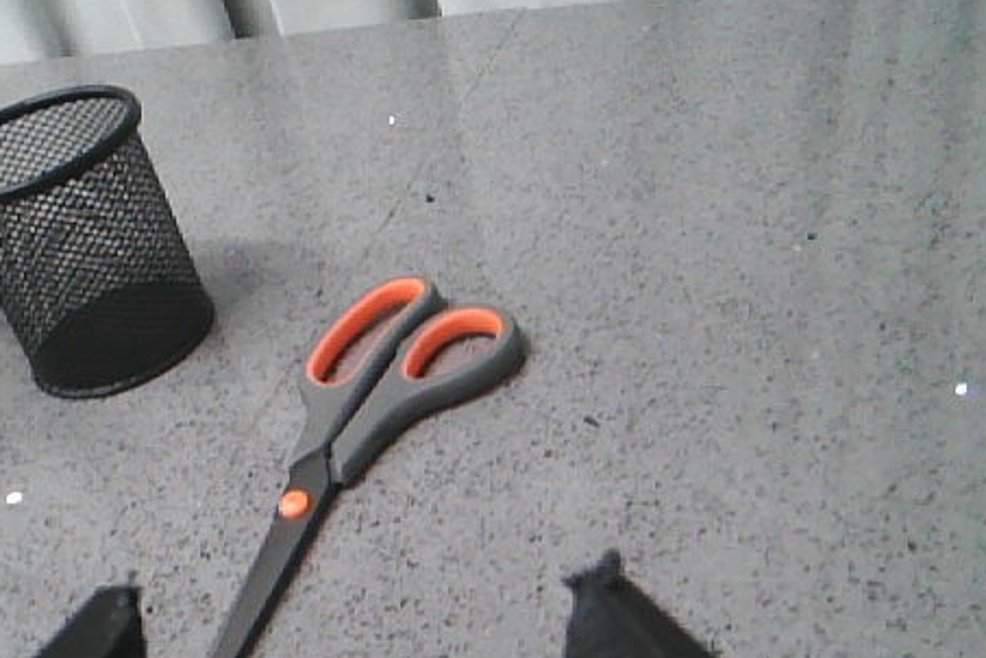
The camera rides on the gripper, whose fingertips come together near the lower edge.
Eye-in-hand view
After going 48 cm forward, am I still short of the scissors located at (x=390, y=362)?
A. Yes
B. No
B. No

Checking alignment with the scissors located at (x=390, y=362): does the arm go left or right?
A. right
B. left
A. right

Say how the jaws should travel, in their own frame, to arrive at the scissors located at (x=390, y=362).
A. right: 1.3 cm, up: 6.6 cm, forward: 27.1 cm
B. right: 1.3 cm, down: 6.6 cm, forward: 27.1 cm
B. right: 1.3 cm, down: 6.6 cm, forward: 27.1 cm

